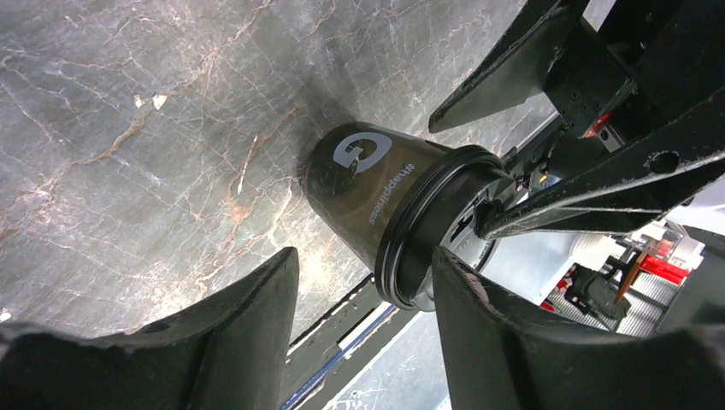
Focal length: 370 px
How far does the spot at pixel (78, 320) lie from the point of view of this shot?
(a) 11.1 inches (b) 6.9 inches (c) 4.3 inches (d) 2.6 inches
(b)
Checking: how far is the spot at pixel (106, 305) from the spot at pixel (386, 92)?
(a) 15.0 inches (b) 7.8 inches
(b)
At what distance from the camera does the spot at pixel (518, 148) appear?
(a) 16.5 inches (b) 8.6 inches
(a)
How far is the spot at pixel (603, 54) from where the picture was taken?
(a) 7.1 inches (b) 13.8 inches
(a)
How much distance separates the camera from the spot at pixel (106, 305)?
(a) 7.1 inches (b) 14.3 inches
(a)
